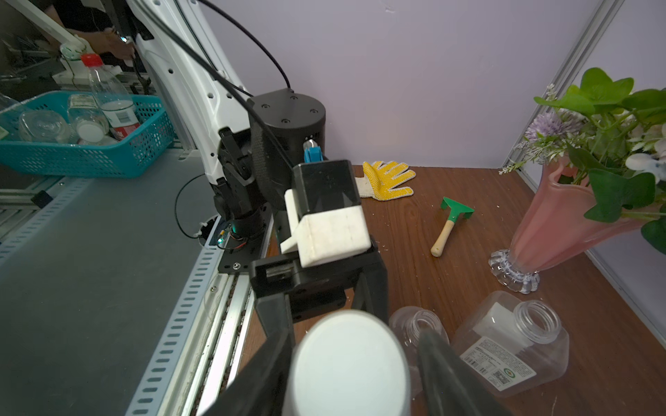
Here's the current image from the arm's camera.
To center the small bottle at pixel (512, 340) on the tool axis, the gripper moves 0.187 m to the right and 0.153 m down.
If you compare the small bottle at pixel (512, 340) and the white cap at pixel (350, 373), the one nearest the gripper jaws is the white cap.
